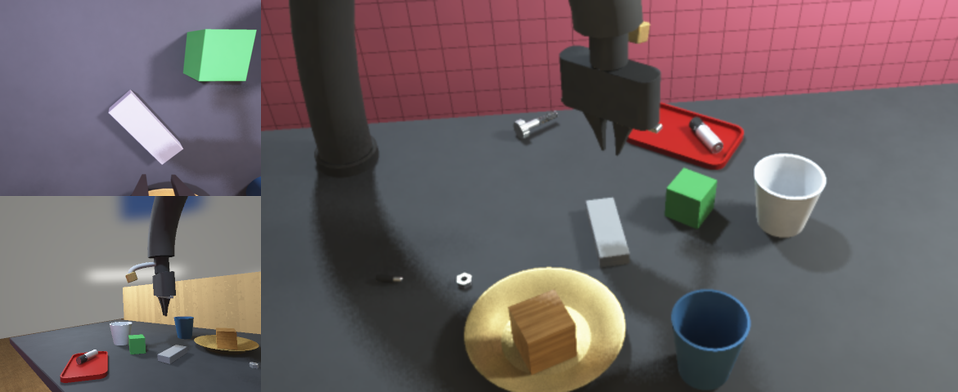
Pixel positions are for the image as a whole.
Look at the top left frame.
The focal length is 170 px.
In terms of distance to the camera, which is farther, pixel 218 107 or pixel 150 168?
pixel 150 168

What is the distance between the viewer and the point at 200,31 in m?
0.175

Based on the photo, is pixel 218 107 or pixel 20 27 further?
pixel 218 107

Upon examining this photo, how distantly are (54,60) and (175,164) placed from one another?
0.230 m

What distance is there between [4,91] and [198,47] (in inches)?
9.59

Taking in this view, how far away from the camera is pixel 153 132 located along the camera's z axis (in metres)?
0.232

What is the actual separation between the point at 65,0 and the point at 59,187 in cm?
26.7

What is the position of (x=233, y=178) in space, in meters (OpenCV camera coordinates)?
(0.169, 0.132, 0.285)

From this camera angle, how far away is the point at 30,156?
0.258 metres

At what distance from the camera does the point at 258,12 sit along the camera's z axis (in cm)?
21.0

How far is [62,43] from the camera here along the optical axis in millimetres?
212

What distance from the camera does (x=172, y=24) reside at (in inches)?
8.27

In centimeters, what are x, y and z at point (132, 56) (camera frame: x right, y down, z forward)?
(0.2, -5.2, 22.0)

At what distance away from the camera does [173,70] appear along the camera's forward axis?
0.745 feet

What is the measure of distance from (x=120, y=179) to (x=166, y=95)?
0.497ft

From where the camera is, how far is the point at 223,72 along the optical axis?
17.9cm

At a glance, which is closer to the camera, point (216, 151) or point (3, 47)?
point (3, 47)
